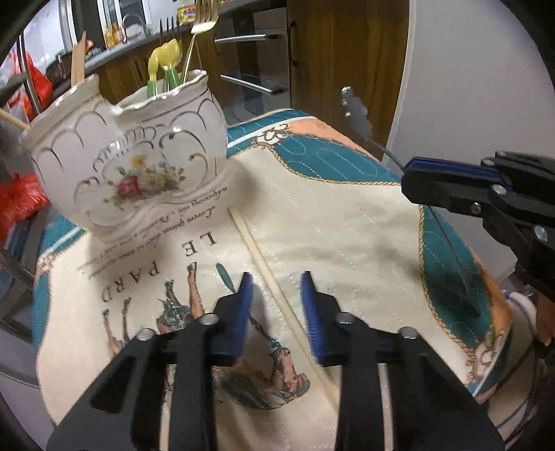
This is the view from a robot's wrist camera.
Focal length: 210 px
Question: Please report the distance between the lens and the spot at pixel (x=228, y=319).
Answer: 8.0 cm.

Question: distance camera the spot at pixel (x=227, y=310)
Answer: 8.6 cm.

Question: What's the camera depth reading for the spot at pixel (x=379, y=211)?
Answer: 15.6 cm.

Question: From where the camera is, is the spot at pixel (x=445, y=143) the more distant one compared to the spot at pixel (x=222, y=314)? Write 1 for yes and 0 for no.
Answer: 1

